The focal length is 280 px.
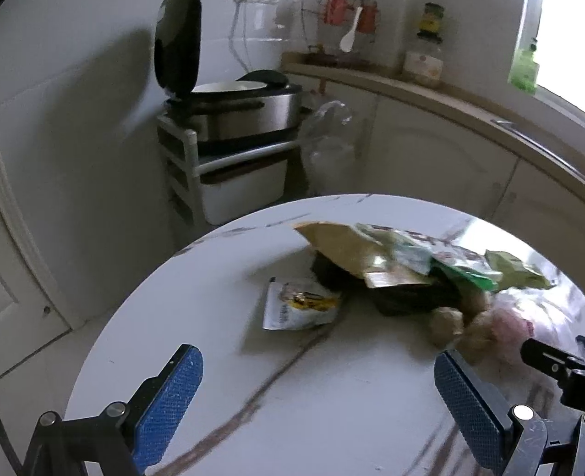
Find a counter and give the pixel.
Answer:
(453,101)

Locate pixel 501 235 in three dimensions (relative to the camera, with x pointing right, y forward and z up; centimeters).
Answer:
(28.9, 33.6, 1.1)

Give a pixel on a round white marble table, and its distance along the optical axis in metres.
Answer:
[270, 431], 0.151 metres

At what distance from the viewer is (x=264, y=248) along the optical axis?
0.280 m

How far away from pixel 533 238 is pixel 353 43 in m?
0.926

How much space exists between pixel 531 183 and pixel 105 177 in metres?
1.171

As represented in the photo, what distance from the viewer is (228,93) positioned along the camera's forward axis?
67.4 cm

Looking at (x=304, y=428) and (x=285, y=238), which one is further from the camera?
(x=285, y=238)

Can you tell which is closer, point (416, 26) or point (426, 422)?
point (426, 422)

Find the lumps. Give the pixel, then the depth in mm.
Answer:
[449,321], 195 mm

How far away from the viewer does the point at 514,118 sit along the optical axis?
868 millimetres

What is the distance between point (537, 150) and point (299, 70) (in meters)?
0.807

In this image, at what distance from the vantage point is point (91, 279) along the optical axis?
89.6cm

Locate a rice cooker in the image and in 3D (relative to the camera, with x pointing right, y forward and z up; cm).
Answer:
(233, 110), at (-14.9, 68.1, 32.0)

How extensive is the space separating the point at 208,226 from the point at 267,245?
60.4cm

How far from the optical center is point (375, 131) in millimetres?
810

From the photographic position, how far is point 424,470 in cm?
12.6

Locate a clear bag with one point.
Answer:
(327, 142)

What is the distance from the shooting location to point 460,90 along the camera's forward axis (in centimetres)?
99.2

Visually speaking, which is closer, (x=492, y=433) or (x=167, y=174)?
(x=492, y=433)

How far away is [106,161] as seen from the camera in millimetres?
761

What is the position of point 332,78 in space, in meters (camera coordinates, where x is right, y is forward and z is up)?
(0.121, 0.856, 0.522)

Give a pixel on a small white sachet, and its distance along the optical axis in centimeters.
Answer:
[297,305], 21.7 centimeters
